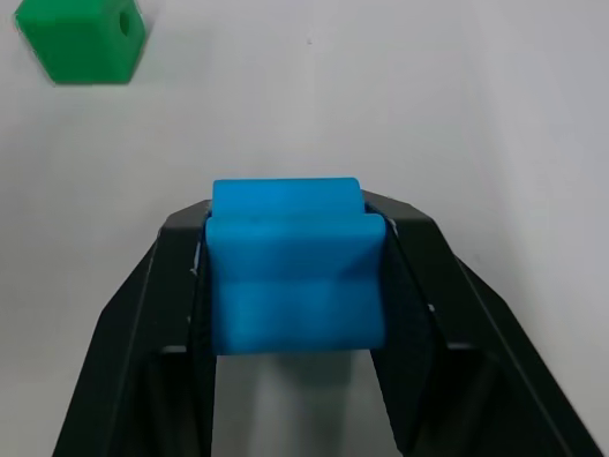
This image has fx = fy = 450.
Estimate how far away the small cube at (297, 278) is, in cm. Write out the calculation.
Physical size ≈ 3.1 cm
Opposite edges: (294, 178), (300, 351)
Size in the image = √((300 − 294)² + (351 − 178)²) = 173 px
Distance from the camera = focal length × physical size / size in the image = 450 × 3.1 / 173 = 8.1 cm
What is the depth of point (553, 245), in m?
0.11
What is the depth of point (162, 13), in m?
0.18
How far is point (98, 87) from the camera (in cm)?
16.2
